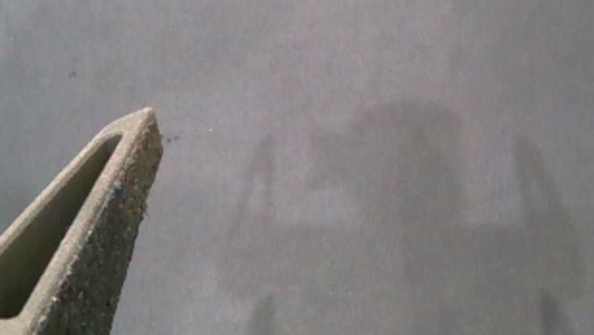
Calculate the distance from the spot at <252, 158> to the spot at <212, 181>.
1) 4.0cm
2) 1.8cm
2) 1.8cm
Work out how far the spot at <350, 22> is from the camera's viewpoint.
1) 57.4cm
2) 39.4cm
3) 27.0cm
3) 27.0cm
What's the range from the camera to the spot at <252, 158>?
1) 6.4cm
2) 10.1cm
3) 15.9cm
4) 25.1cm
4) 25.1cm
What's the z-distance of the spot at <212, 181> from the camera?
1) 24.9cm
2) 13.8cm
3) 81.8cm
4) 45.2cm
1) 24.9cm
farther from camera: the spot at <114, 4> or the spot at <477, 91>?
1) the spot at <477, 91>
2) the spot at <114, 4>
2) the spot at <114, 4>
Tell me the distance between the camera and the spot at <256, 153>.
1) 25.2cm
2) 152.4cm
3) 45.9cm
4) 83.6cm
1) 25.2cm
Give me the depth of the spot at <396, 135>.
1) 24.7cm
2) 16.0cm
1) 24.7cm
